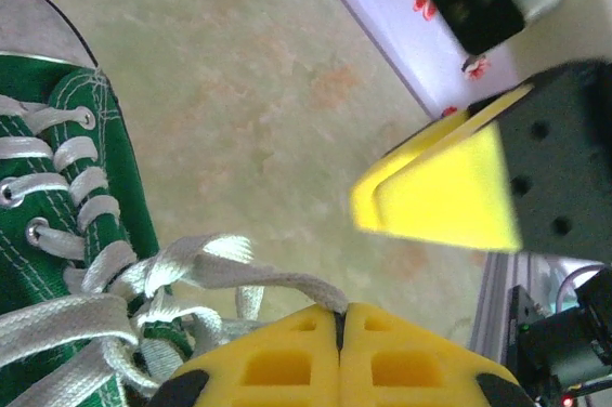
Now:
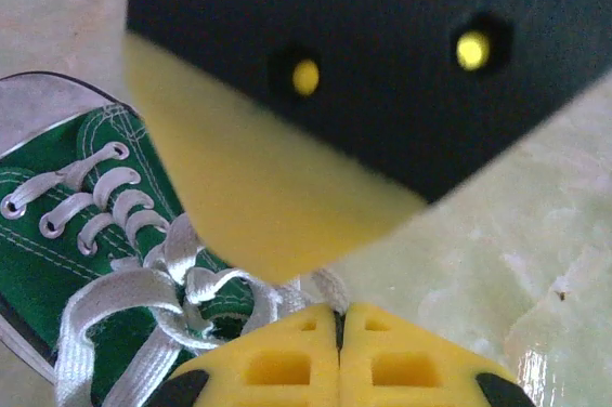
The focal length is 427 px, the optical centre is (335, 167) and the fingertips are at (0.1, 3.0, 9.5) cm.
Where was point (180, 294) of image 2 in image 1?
[132, 309]
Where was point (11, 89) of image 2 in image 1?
out of view
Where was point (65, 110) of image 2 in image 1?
[56, 50]
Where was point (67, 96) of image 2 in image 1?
[63, 38]
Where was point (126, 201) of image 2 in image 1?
[93, 180]
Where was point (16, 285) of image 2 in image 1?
out of view
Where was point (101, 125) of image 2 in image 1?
[84, 85]
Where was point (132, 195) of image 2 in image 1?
[100, 175]
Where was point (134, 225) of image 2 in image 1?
[95, 210]
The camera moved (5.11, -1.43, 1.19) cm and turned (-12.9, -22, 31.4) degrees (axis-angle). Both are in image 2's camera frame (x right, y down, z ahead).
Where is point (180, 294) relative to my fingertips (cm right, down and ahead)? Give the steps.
In image 1: (132, 309)
Lens distortion: small
Corrected for the turn = (132, 309) rotated by (12.9, 22, -31.4) degrees = (373, 238)
Shift in x = 373 - 180 = 193 px
Pixels from centre = 373 - 335 = 38 px
Depth = (focal length × move right - pixels from centre × move ahead) / shift = (427 × 5.11 - 38 × 1.19) / 193 = (2181.97 - 45.22) / 193 = 2136.75 / 193 = 11.1 cm
Right of the camera = (x - centre x) × depth / focal length = (180 - 335) × 11.1 / 427 = -4.0 cm
Down from the camera = (y - centre y) × depth / focal length = (294 - 167) × 11.1 / 427 = 3.3 cm
Offset = (right, down, depth) - fingertips = (-4.0, 3.3, 11.1) - (0.1, 3.0, 9.5) = (-4.1, 0.3, 1.6) cm
If I closed now, would that point be between the fingertips? maybe
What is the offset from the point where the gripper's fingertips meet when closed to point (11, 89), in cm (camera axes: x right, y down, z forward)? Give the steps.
In image 1: out of view, so can't triangulate
Depth by eye ≈ 18.2 cm
Right of the camera ≈ -14.0 cm
Down from the camera ≈ -3.4 cm
Offset = (right, down, depth) - fingertips = (-14.0, -3.4, 18.2) - (0.1, 3.0, 9.5) = (-14.1, -6.4, 8.7) cm
If I closed now, would that point be between the fingertips? no
